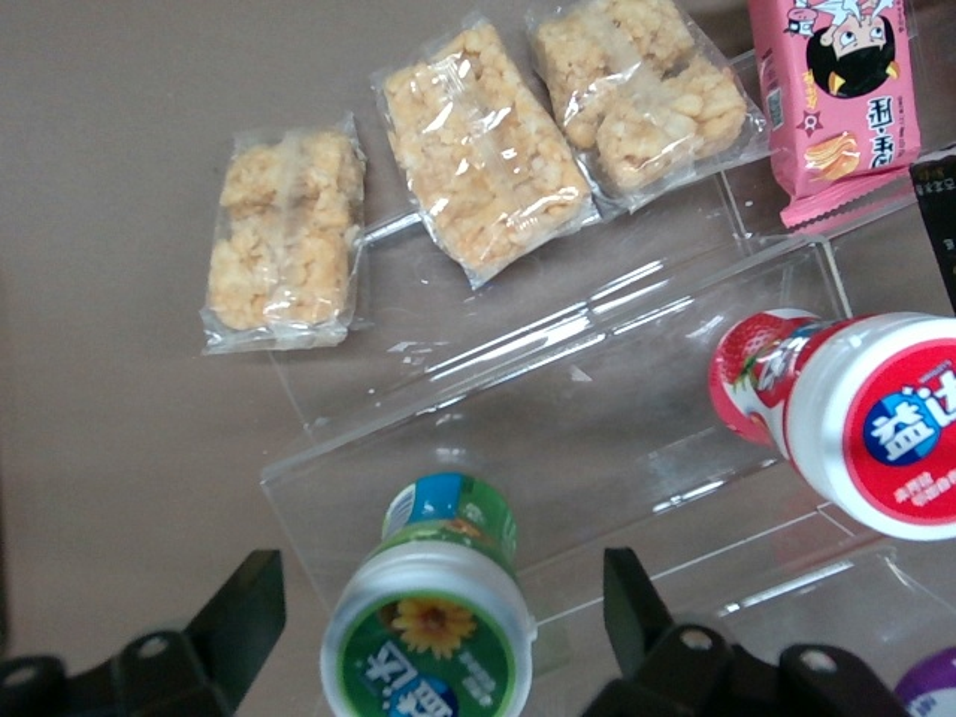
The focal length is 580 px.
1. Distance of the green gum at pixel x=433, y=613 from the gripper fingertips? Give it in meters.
Estimated at 0.016 meters.
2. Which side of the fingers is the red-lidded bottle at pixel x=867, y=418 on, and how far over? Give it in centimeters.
10.1 centimeters to the right, approximately.
